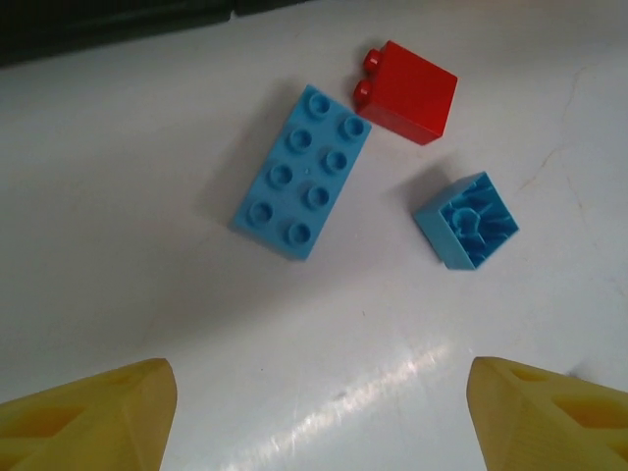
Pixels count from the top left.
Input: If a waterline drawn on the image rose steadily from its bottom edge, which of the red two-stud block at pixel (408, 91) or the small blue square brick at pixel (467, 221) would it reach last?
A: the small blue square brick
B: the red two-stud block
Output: B
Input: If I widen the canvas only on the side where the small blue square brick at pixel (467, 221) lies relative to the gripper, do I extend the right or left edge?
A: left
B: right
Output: B
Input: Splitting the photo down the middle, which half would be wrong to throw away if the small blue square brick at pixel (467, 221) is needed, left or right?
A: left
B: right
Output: B
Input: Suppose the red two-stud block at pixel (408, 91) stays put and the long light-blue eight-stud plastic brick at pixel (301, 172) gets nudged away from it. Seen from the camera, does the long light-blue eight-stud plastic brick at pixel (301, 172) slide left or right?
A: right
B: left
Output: B
